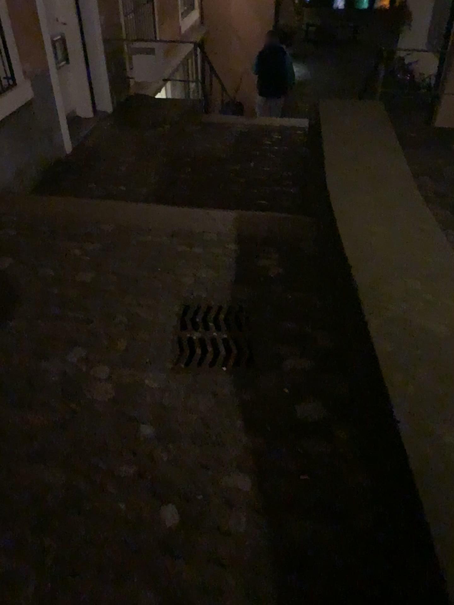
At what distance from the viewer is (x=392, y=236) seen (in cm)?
236

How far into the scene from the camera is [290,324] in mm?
2426

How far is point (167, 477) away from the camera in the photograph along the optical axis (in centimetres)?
174

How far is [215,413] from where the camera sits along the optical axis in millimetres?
1981

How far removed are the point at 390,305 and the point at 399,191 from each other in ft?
3.21

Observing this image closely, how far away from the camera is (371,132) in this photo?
3.35 metres

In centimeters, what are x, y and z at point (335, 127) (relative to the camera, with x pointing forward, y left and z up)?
(352, -77, 118)

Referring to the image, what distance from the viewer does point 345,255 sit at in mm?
2316

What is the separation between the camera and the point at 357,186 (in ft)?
9.02

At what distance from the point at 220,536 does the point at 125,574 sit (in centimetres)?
30

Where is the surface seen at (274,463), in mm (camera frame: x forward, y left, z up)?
(1779, -171, -591)

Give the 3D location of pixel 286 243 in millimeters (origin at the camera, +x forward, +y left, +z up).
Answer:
(3000, -358, 314)

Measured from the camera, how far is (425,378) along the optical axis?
164 centimetres

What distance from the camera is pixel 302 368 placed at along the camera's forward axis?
2.17 meters
